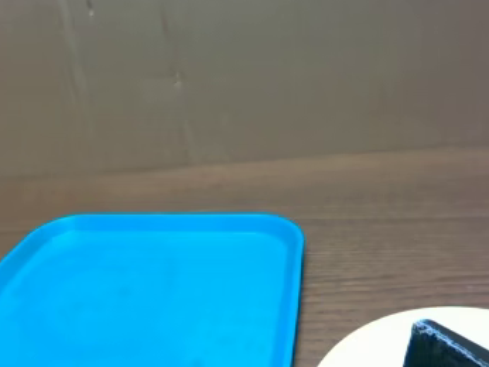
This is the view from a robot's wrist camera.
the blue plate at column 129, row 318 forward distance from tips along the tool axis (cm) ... 22.4
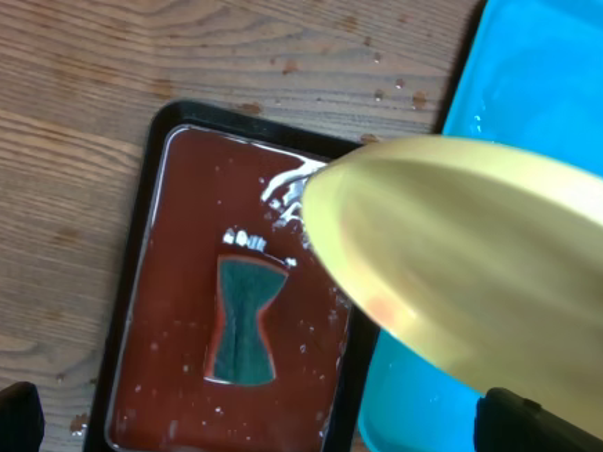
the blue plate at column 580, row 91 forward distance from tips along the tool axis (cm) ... 32.9
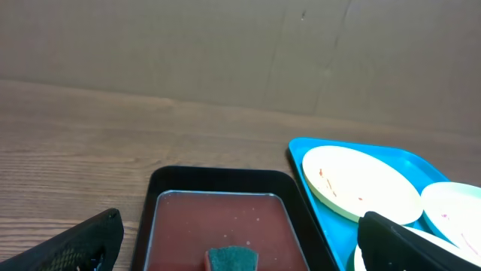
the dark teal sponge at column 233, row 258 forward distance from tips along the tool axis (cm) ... 8.6
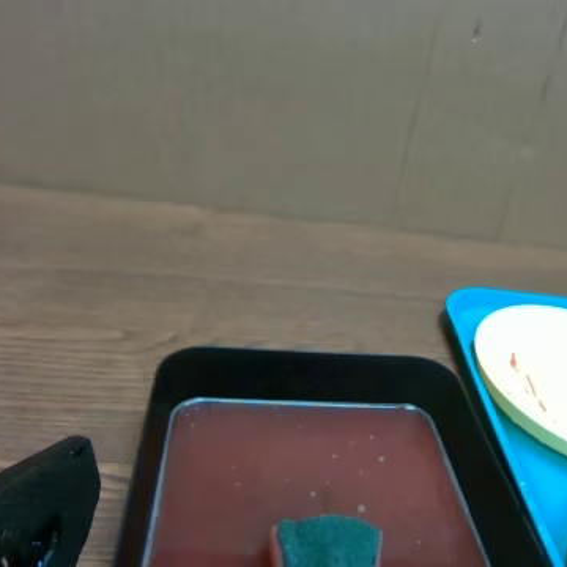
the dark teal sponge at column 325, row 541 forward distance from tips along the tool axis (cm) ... 8.5
